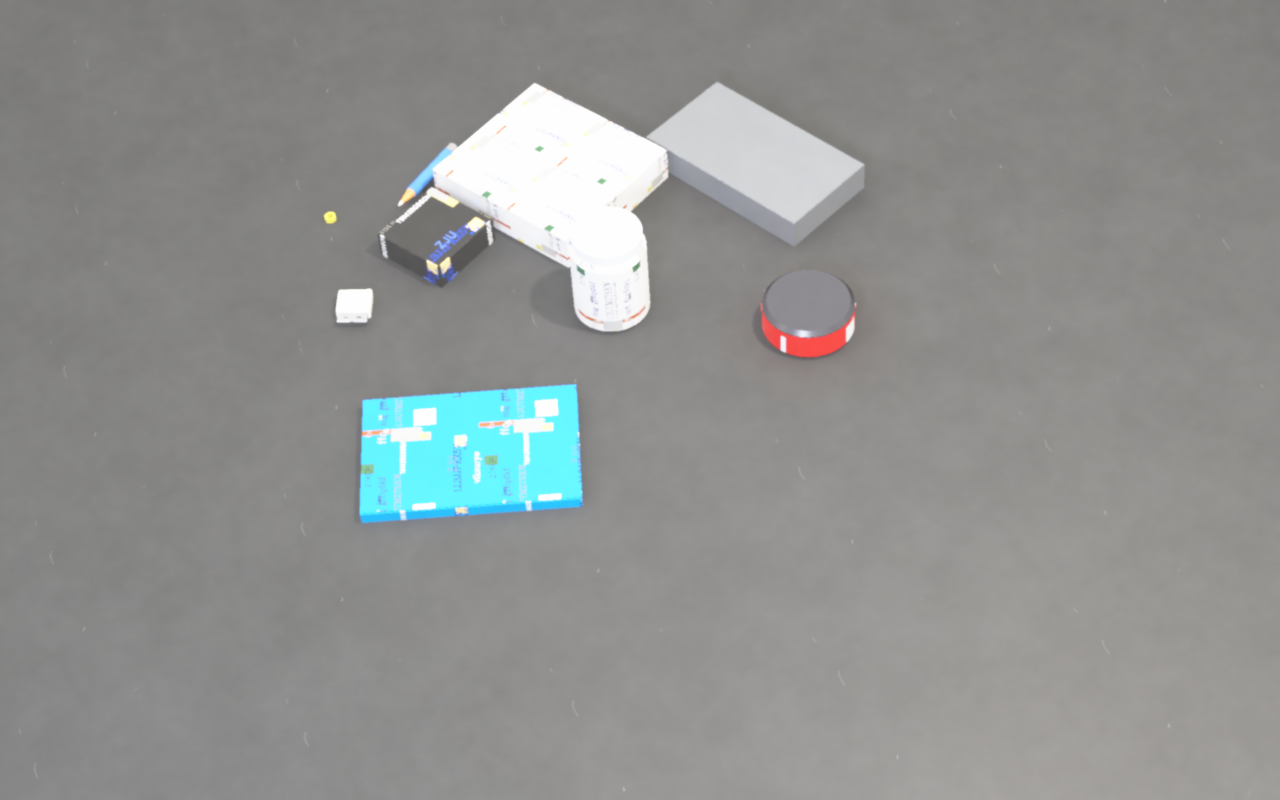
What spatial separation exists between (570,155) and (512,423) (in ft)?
1.061

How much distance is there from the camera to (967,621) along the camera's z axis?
6.480 feet

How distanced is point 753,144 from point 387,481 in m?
0.515

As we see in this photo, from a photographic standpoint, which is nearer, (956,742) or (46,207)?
(956,742)

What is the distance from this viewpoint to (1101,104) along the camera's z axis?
2.382 metres

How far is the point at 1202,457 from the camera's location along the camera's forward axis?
2078 mm

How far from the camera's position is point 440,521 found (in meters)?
2.072

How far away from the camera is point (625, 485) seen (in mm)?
2088

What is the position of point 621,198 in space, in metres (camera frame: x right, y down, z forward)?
(-0.018, -0.193, 2.288)

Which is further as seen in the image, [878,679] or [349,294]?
[349,294]

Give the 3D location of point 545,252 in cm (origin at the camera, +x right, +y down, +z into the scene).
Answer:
(-9.0, -14.0, 227.6)

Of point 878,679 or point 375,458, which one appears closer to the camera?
point 878,679

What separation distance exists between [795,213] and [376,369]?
16.54 inches

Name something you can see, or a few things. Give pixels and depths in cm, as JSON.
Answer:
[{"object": "box", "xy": [549, 169], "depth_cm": 230.5}, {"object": "plug", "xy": [354, 307], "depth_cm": 223.1}]

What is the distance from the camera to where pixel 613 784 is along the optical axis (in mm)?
1888

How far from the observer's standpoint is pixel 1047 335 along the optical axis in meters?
2.181

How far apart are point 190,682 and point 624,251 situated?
536 millimetres

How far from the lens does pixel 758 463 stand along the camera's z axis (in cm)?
209.7
